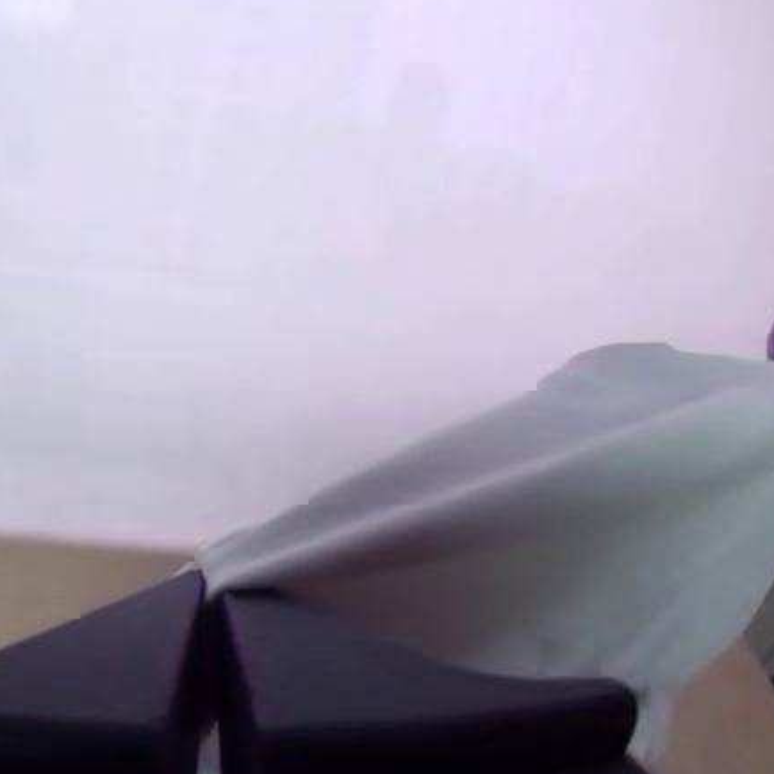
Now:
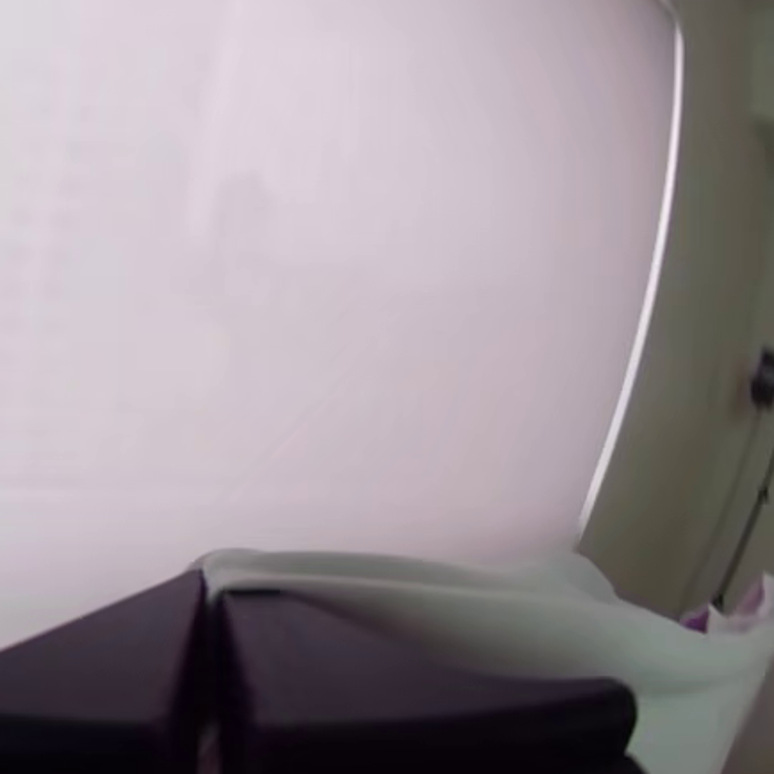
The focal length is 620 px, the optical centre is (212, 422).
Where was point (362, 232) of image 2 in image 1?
[653, 68]
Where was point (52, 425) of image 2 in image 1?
[294, 197]
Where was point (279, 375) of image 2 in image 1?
[554, 201]
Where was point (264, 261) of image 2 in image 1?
[558, 64]
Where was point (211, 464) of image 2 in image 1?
[465, 288]
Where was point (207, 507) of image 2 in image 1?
[449, 340]
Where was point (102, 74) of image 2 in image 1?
out of view
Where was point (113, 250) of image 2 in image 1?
[396, 2]
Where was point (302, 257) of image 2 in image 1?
[594, 74]
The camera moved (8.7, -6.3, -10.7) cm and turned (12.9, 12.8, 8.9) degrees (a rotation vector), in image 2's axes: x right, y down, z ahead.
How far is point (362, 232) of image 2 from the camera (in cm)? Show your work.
Same point in image 1: (653, 68)
Lens distortion: too large to triangulate
Estimated depth ≈ 61.3 cm
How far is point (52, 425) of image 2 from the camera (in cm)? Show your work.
Same point in image 1: (294, 197)
Lens distortion: too large to triangulate
Estimated depth ≈ 53.6 cm
